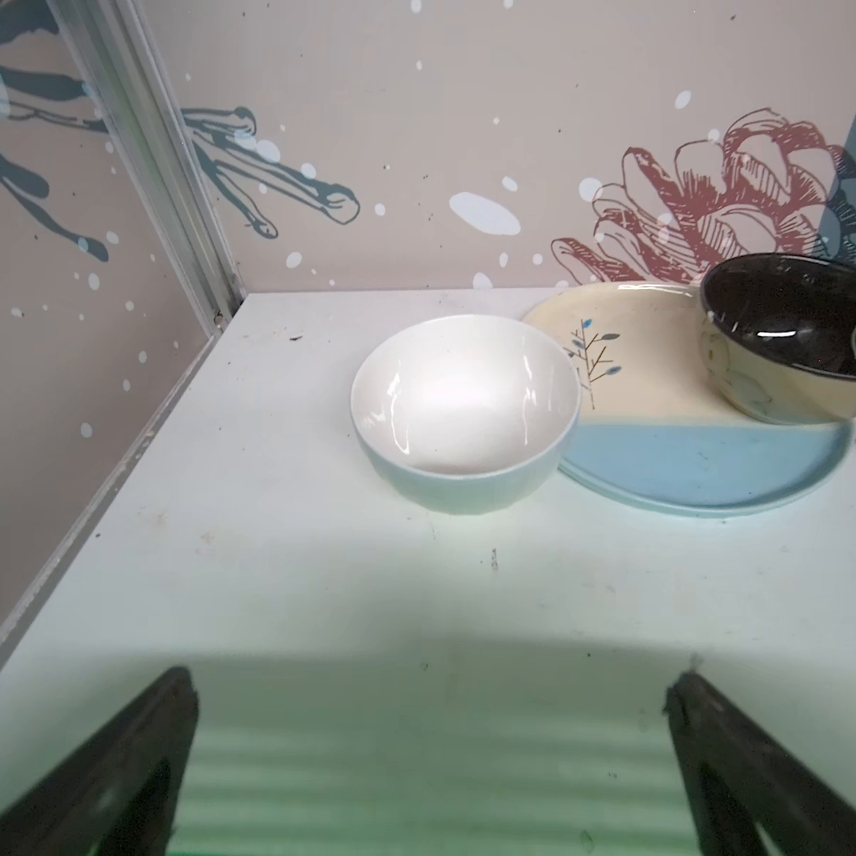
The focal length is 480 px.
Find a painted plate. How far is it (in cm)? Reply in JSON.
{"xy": [665, 450], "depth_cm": 28.0}
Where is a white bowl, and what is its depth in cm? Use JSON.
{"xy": [466, 396], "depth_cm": 30.3}
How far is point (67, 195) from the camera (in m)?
0.346
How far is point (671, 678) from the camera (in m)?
0.206
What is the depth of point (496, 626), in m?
0.227
